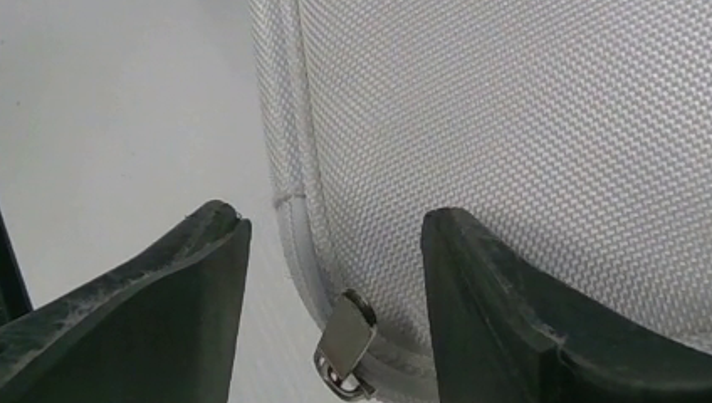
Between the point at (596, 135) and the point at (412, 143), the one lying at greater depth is the point at (412, 143).
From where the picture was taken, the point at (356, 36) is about 16.3 cm away.
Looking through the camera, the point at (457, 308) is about 11.5 cm away.
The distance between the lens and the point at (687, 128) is 12.6 cm.
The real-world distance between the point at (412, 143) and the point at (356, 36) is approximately 2.9 cm.
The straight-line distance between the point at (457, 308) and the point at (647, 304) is 3.8 cm.
